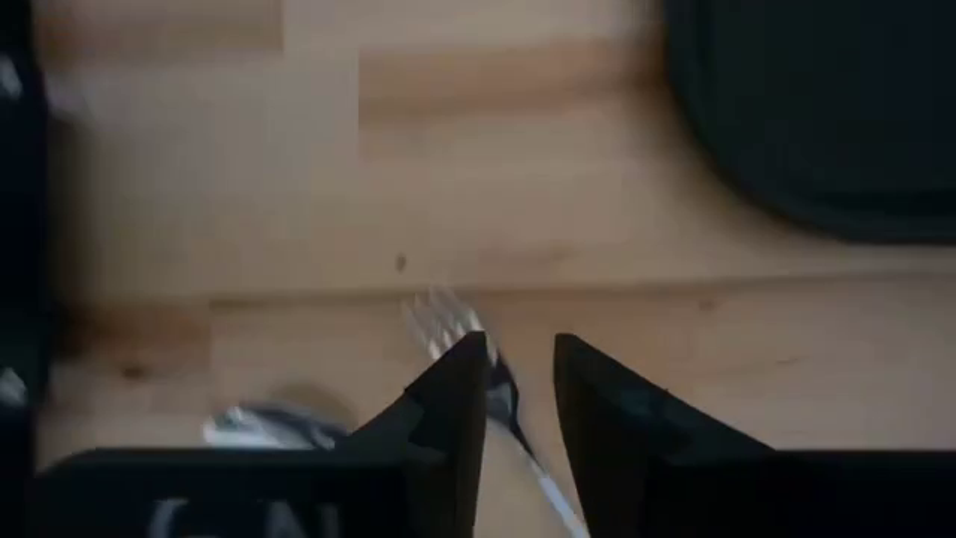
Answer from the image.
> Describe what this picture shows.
A black gripper is above a wooden surface with a metal fork between its fingers, another shiny metal object partly hidden to the left, and a dark object with a rounded corner at the upper right.
> Is the fork at <447, 323> found on the right side of the jaws from the camera's view?
no
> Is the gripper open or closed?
The gripper is open, with a gap between its fingers.
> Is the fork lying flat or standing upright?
The fork is lying flat on the wooden surface.
> How far should I advance the hand so its fingertips are level with the point at <277, 428>?
55 mm
> What distance along the pointing axis separates the jaws from the fork at <447, 323>?
69 mm
> Figure out whether the point at <277, 428> lies left or right of the hand.
left
